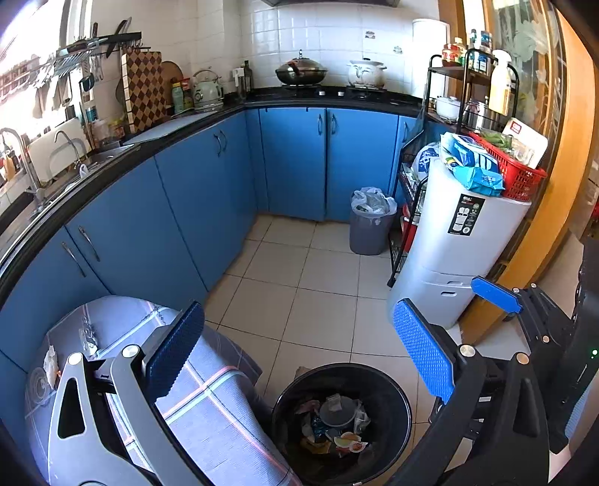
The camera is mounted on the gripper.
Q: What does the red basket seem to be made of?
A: Plastic
Q: how far away is the blue cabinets @ (210,202) from the camera in this shot
I need it in inches. Just the number.
A: 38.4
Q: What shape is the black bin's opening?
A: Round
Q: Check if the tall white container @ (461,254) is closer to camera than the spot @ (308,406). Yes or no?
A: no
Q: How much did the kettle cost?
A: Can't tell from the photo
Q: The white bag @ (372,202) is how far from the camera? I need it in inches. Just the number.
A: 45.0
Q: Which has more distance from the camera: pixel (410,413) or the black trash bin @ (393,389)?
A: black trash bin @ (393,389)
